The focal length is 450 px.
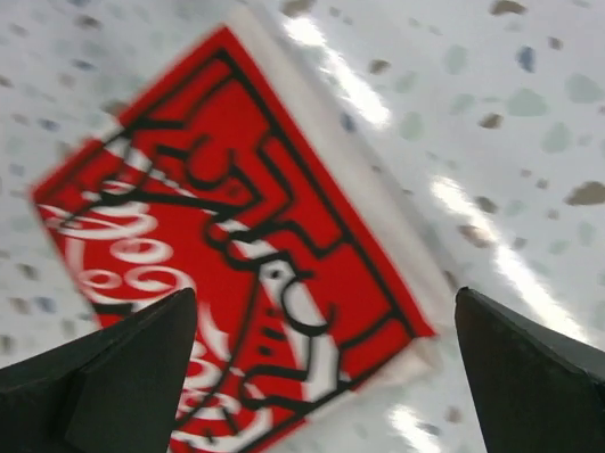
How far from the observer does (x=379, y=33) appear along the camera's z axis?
300mm

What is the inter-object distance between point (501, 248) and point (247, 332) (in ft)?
0.56

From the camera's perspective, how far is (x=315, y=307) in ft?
0.94

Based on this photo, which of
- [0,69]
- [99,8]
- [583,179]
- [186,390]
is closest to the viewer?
[583,179]

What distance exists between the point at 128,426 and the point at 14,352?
1.210 ft

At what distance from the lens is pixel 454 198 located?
0.932 ft

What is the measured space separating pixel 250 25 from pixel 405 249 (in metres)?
0.20

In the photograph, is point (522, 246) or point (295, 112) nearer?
point (522, 246)

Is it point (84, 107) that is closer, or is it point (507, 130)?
point (507, 130)

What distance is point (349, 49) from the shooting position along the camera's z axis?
0.31 metres

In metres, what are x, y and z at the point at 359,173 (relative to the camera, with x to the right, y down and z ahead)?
(0.039, -0.036, 0.303)

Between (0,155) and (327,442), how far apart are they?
361 mm

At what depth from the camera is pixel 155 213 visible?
1.034ft

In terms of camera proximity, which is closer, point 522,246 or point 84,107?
point 522,246

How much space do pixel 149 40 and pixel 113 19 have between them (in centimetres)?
3.9

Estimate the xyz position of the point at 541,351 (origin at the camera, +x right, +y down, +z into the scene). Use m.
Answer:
(0.051, 0.027, 0.091)

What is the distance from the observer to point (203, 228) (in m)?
0.31

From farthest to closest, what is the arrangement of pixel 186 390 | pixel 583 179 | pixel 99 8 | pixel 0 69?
pixel 0 69 > pixel 99 8 > pixel 186 390 > pixel 583 179

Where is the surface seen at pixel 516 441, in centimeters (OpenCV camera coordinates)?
(4.9, 4.9, 9.7)

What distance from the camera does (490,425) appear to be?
11.3 cm

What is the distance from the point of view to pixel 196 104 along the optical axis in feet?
1.03

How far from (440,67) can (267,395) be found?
0.24 m

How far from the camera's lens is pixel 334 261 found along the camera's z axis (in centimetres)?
28.5
